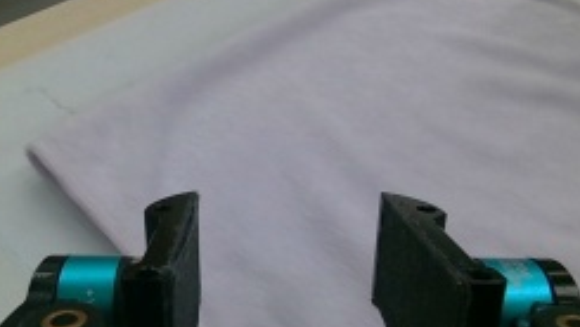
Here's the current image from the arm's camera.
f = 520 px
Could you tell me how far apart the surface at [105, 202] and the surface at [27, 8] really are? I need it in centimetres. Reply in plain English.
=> ~150.8 centimetres
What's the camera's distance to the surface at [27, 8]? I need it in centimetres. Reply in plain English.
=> The depth is 149.0 centimetres.
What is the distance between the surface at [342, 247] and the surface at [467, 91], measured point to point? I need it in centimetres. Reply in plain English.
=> It's about 14.5 centimetres.
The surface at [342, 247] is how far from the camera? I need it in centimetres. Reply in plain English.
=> It's roughly 23.3 centimetres from the lens.
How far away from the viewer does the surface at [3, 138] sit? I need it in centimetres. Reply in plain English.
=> That's 26.0 centimetres.
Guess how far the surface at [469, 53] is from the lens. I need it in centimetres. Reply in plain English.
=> Close to 35.2 centimetres.
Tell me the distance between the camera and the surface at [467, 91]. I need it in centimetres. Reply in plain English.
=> Looks like 32.2 centimetres.
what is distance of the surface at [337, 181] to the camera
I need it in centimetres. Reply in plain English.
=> Estimated at 26.1 centimetres.
